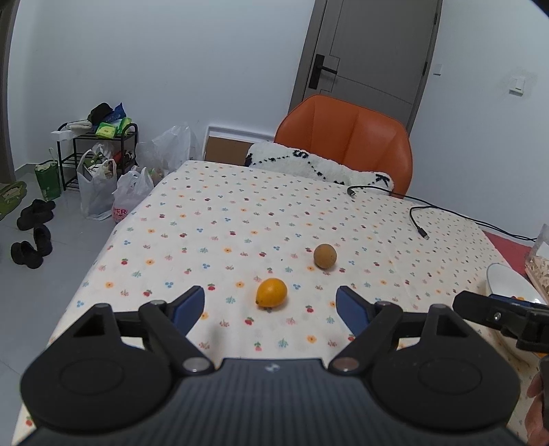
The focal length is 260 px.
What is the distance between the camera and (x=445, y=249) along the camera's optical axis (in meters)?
0.367

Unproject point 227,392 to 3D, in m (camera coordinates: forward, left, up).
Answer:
(0.049, 0.010, -0.037)

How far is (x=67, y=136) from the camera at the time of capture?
1.221 meters

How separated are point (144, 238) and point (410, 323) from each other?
251mm

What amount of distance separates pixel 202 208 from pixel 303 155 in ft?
1.735

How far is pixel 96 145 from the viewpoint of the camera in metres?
1.340

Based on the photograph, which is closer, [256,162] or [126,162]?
[256,162]

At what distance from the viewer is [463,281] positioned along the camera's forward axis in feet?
0.990

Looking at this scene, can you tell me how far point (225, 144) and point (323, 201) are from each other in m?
1.261

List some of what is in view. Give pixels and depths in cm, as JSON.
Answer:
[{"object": "flowered tablecloth", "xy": [240, 219], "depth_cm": 31.6}, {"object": "white cushion", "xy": [316, 164], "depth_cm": 76.7}, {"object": "small orange kumquat", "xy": [271, 293], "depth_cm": 20.6}, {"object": "orange chair", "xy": [347, 137], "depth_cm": 83.4}, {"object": "grey door", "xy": [371, 51], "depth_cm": 126.2}, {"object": "round brown fruit", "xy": [324, 256], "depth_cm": 26.3}]

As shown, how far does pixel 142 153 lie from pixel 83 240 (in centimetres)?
64.1

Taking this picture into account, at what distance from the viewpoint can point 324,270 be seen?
10.58 inches

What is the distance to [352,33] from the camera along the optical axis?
47.20 inches

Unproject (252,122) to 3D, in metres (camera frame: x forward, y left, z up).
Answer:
(1.549, 0.128, 0.692)

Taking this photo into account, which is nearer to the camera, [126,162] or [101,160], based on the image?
[101,160]

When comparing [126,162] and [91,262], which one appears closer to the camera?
[91,262]

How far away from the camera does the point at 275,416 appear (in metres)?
0.043

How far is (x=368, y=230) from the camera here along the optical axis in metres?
0.364
